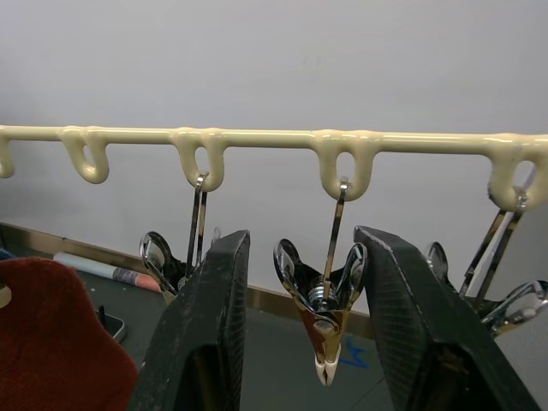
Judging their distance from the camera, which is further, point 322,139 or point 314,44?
point 314,44

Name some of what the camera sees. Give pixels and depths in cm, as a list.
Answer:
- empty clip (322, 294): 9.6 cm

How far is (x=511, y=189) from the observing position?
108 millimetres

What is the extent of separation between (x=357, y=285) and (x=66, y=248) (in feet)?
4.60

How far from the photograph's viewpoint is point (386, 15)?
651 mm

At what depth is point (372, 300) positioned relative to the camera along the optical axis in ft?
0.30

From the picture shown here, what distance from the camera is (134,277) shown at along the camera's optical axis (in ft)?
3.63

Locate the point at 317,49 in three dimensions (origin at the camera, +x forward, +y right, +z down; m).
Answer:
(0.718, 0.095, -0.335)

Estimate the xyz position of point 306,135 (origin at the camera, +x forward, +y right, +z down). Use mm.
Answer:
(107, 11, -22)

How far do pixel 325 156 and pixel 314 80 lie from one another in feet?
2.29

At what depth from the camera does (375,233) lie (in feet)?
0.31

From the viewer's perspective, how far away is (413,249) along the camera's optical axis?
0.262 feet

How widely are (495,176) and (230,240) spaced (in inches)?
3.39

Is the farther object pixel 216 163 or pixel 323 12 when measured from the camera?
pixel 323 12

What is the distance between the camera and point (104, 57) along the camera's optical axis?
0.85 m

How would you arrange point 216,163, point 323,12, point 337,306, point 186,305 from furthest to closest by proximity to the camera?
point 323,12, point 216,163, point 337,306, point 186,305

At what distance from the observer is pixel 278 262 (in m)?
0.12

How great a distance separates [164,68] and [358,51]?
46.6cm
